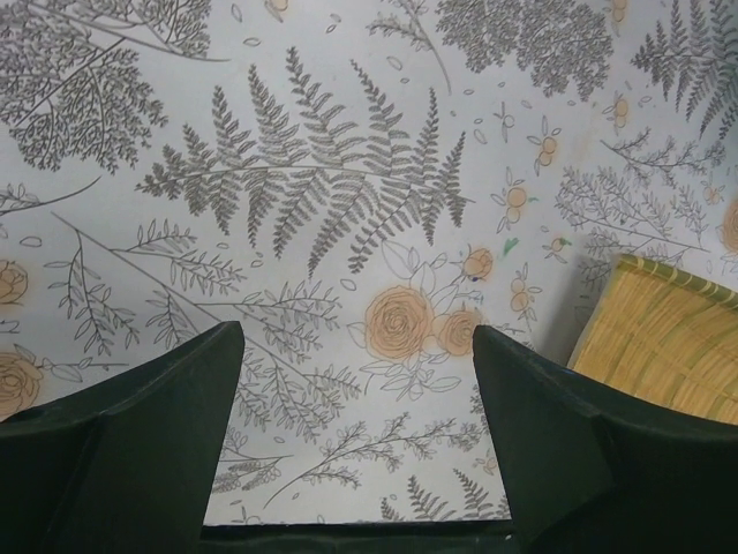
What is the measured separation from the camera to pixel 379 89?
21.5 centimetres

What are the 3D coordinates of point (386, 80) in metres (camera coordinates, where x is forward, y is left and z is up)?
(0.216, -0.013, 0.096)

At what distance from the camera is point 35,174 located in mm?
170

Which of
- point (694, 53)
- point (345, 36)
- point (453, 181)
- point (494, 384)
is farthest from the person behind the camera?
point (694, 53)

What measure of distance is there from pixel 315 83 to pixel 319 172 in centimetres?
3.9

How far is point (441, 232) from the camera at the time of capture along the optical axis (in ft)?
0.787

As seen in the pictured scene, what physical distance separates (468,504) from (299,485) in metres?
0.113

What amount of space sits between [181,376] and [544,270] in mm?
228

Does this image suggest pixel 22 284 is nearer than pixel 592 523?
No

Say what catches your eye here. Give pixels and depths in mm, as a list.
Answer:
- bamboo tray (669, 335): 301 mm

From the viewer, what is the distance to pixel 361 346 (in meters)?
0.233

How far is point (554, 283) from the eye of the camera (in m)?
0.275

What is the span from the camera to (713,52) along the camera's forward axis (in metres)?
0.296

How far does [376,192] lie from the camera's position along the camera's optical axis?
223 millimetres

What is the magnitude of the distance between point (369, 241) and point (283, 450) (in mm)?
113

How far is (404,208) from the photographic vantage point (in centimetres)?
23.0

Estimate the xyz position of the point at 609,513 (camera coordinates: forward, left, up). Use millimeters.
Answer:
(67, -37, -35)

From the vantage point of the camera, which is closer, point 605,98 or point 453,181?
point 453,181
